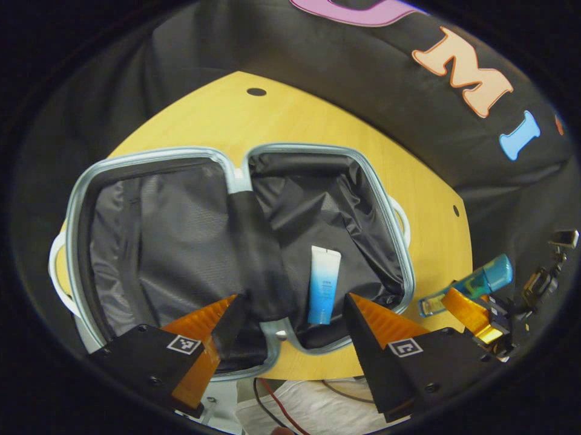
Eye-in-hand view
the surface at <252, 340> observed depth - 18 centimetres
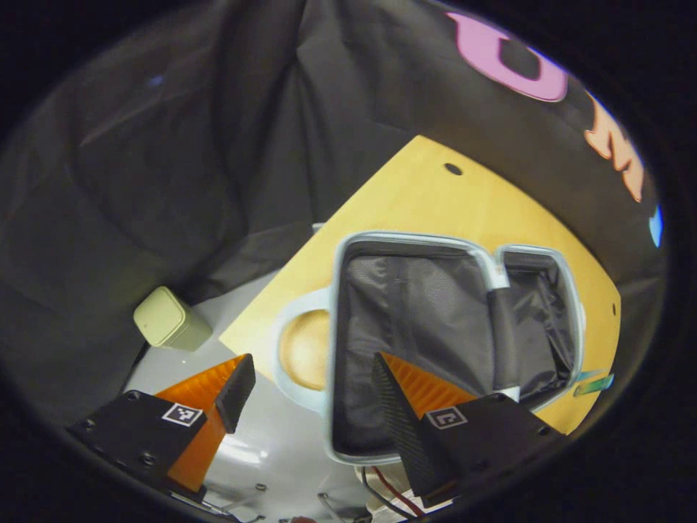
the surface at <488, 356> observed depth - 23 centimetres
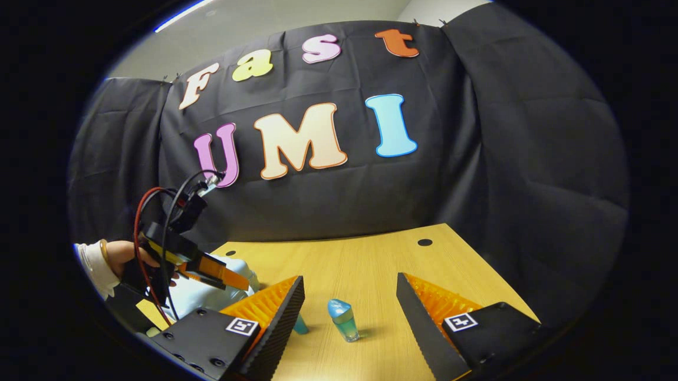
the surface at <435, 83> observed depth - 65 centimetres
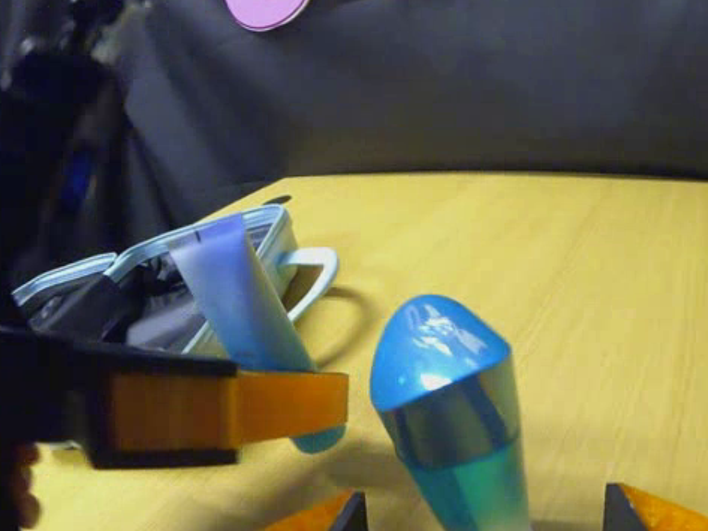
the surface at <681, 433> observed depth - 19 centimetres
